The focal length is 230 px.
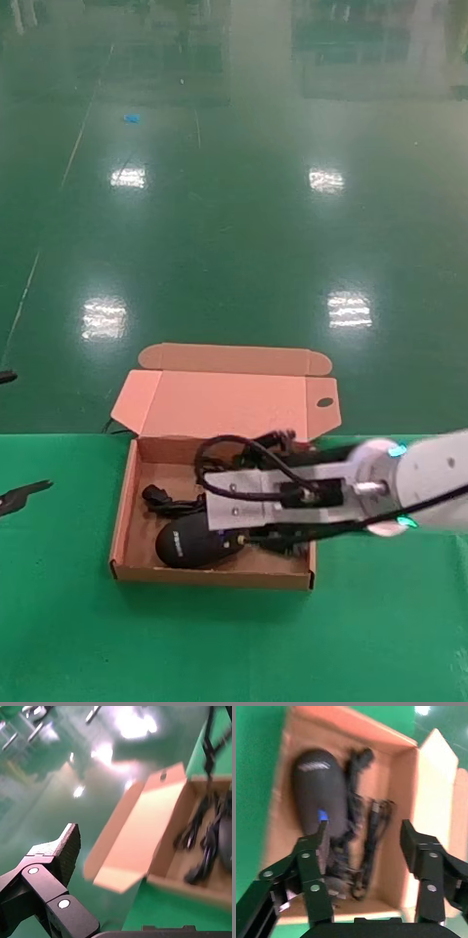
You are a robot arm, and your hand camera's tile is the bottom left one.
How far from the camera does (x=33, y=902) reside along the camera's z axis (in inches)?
4.31

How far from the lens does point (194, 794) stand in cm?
39.4

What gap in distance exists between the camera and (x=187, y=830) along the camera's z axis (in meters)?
0.37

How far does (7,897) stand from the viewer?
10.2cm

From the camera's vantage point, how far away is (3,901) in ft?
0.33
